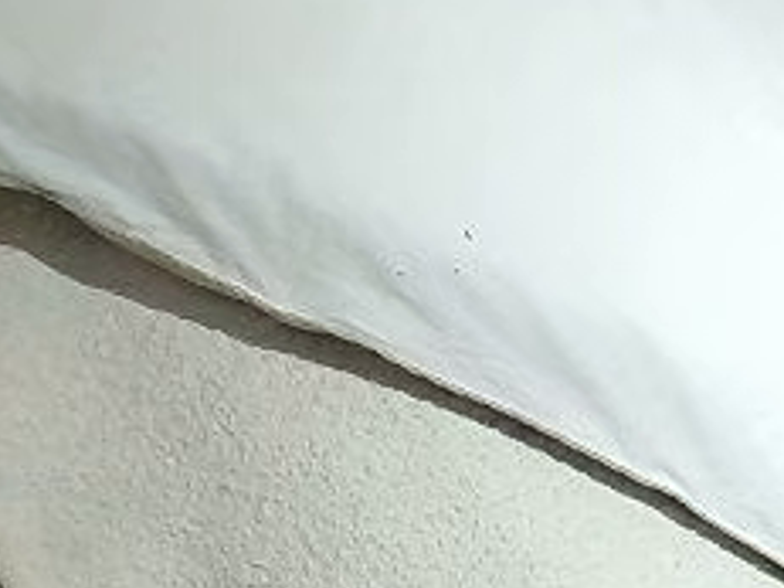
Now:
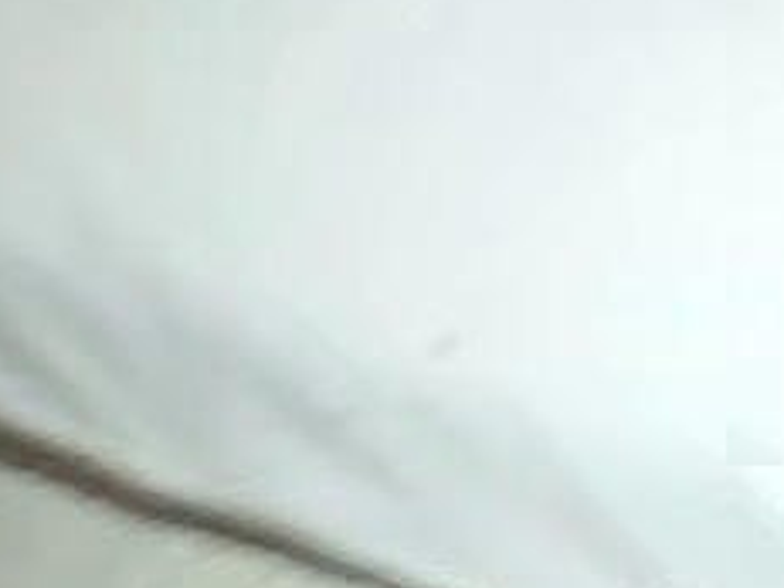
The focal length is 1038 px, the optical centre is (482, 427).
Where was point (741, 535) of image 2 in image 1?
[656, 375]
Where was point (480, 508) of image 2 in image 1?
[491, 342]
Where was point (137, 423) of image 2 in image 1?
[268, 270]
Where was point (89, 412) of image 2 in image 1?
[236, 262]
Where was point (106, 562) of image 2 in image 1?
[236, 371]
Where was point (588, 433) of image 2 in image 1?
[559, 301]
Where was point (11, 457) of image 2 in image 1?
[165, 299]
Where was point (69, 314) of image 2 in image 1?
[226, 194]
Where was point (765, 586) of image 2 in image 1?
[671, 409]
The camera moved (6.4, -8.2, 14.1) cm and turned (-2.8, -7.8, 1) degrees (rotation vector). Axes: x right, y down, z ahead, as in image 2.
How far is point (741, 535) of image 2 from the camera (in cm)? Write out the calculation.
Same point in image 1: (656, 375)
Lens distortion: small
Without the rotation = (656, 375) rotated by (2.8, 7.8, -1) degrees = (805, 317)
Disparity in y = 317 - 535 = -218 px
Pixels from centre = 317 - 427 = -110 px
Depth = (focal length * move down - pixels from centre * move ahead) / disparity = (1038 * (-8.2) - (-110) * 14.1) / (-218) = (-8511.6 - (-1551)) / (-218) = -6960.6 / (-218) = 31.9 cm
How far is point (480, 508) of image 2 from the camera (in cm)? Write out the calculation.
Same point in image 1: (491, 342)
Lens distortion: small
Without the rotation = (491, 342) rotated by (2.8, 7.8, -1) degrees = (632, 288)
Disparity in y = 288 - 508 = -220 px
Pixels from centre = 288 - 427 = -139 px
Depth = (focal length * move down - pixels from centre * move ahead) / disparity = (1038 * (-8.2) - (-139) * 14.1) / (-220) = (-8511.6 - (-1959.9)) / (-220) = -6551.7 / (-220) = 29.8 cm
